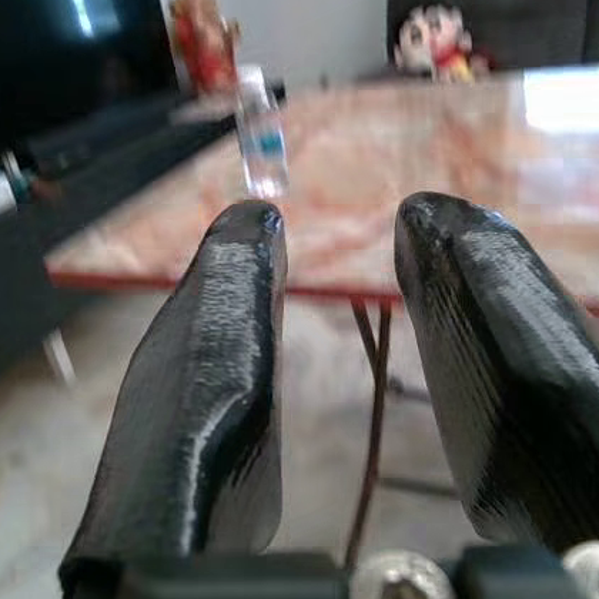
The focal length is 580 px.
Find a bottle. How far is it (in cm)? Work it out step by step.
Location: (258, 144)
Edges: (239, 134), (281, 128)
Size in pixels = √((281 - 239)² + (134 - 128)²) = 42 px
Real size ≈ 5.0 cm
Depth = focal length × real size / size in pixels = 580 × 5.0 / 42 = 69.0 cm
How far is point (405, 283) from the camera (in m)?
0.09
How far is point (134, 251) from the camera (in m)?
0.56
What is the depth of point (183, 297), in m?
0.07
